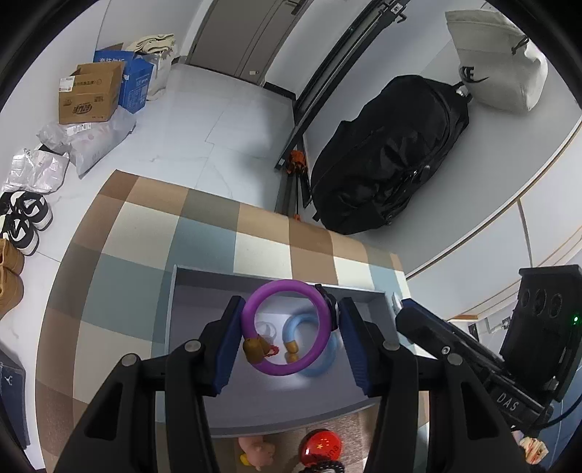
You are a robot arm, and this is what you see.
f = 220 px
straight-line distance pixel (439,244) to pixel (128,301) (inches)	19.5
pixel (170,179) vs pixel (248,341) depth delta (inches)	25.0
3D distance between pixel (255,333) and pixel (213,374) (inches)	1.7
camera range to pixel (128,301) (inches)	5.5
